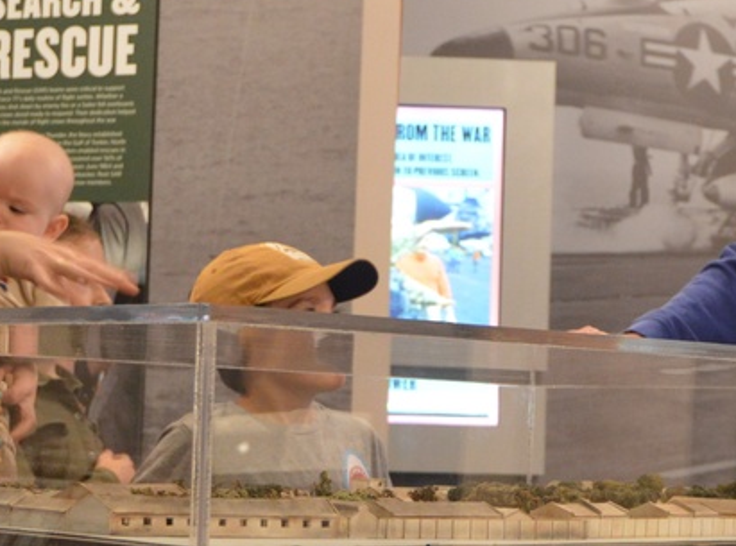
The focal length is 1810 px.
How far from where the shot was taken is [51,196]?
3468 millimetres

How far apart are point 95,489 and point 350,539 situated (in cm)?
18

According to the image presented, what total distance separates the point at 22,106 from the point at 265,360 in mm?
3251

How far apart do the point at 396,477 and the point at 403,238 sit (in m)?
5.36

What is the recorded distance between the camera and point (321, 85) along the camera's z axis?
4.03m

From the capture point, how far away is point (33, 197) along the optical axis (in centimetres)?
342

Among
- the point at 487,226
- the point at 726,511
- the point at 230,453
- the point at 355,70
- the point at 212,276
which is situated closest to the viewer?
the point at 230,453

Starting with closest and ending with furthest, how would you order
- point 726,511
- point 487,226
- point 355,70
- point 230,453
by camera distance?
point 230,453 < point 726,511 < point 355,70 < point 487,226

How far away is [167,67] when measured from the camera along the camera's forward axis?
4.13 meters

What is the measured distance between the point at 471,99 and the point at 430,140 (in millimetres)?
232

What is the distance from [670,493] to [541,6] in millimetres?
5752

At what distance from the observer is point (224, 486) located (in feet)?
3.55

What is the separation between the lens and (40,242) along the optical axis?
163 cm

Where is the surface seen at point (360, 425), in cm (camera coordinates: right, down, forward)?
(-1, 11, 128)

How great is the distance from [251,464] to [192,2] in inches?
122

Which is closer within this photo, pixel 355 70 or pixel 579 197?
pixel 355 70

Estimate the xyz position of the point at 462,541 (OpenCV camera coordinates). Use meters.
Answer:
(0.07, 0.19, 1.25)

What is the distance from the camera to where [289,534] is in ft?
3.78

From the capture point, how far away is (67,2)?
422cm

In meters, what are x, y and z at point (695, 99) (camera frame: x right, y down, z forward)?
(1.28, -0.67, 7.08)

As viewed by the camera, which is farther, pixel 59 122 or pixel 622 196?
pixel 622 196

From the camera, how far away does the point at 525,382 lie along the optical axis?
132 centimetres
